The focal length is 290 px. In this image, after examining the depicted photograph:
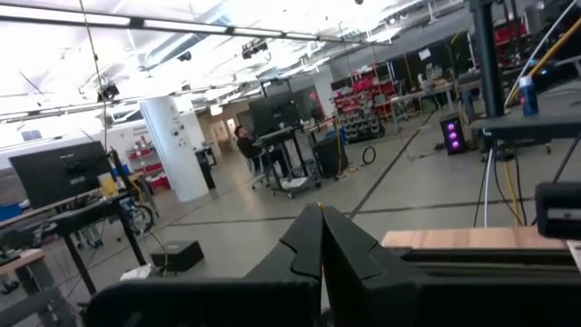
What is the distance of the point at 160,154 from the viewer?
5.57 metres

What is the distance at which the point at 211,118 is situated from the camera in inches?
230.18

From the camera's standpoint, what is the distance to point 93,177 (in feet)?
8.43

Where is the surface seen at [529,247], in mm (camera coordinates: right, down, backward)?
(406, 140, -499)

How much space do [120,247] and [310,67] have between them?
438.4 centimetres

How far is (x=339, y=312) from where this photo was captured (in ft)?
0.25

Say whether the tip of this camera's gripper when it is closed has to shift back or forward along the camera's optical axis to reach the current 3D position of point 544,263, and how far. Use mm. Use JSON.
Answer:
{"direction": "forward", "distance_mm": 341}

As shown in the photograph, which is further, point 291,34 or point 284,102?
point 291,34

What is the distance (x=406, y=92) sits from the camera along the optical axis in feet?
18.39

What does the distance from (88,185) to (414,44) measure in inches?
220.27

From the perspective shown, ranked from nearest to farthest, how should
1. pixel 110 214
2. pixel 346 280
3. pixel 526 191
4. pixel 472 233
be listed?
pixel 346 280 → pixel 472 233 → pixel 526 191 → pixel 110 214

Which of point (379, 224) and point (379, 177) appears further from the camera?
point (379, 177)

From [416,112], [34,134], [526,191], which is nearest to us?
[526,191]

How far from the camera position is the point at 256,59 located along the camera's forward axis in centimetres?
552.0

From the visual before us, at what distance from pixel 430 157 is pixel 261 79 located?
3.36m

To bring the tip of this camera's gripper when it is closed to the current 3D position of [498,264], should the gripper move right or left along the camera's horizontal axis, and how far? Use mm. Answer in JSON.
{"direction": "right", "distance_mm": 329}

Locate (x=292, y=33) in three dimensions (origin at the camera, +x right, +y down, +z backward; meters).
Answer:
(-0.006, -2.197, -4.840)

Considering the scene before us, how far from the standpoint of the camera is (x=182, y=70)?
17.638 feet

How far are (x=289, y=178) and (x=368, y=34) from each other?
312.3 centimetres

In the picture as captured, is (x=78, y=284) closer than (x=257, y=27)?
Yes

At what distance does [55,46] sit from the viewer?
3671mm

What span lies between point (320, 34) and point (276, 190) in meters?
2.96

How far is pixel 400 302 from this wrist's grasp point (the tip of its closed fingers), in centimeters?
6.6

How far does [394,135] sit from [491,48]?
4.99 metres

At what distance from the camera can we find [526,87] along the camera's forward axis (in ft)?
2.54

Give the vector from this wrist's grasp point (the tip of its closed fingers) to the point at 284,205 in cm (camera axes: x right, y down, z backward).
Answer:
(-12.4, 51.1, -384.5)

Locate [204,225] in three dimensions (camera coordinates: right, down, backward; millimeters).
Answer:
(-1269, 854, -4215)
